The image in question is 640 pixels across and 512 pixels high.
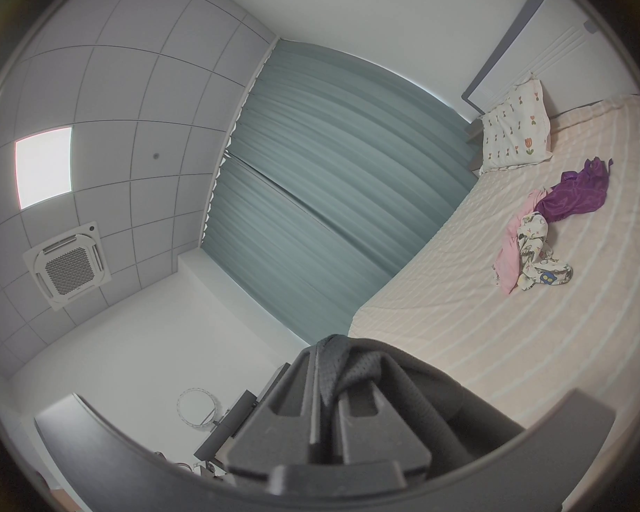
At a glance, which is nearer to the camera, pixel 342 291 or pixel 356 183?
pixel 356 183

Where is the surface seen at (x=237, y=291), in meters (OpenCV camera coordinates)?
(-1.322, 0.568, 2.699)

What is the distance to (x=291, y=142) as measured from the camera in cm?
171.6

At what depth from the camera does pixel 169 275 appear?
2.526m

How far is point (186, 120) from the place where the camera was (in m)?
1.297

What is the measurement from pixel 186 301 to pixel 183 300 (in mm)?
57

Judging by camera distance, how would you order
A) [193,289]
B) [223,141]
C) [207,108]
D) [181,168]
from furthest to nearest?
[193,289] → [223,141] → [181,168] → [207,108]

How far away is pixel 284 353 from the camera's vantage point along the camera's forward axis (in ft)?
7.798

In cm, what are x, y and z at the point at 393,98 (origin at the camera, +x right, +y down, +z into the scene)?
(66.8, -142.7, 123.4)

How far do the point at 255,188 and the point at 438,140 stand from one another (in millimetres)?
2033

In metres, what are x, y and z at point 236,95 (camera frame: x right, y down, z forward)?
(-0.983, -1.892, 1.556)

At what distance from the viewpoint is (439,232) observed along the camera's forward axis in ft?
3.909

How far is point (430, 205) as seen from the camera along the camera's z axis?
57.34 inches

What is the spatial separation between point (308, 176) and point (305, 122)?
1.896 ft

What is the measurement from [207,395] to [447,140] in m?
3.717

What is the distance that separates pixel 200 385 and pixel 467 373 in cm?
262.5

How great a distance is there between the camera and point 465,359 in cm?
39.4

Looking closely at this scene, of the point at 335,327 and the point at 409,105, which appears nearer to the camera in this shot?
the point at 409,105

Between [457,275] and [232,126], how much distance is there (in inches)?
106.93

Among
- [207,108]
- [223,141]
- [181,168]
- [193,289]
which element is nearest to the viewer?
[207,108]

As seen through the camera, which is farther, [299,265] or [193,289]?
[193,289]

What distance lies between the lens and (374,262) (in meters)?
1.833

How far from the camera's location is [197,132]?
1515 millimetres
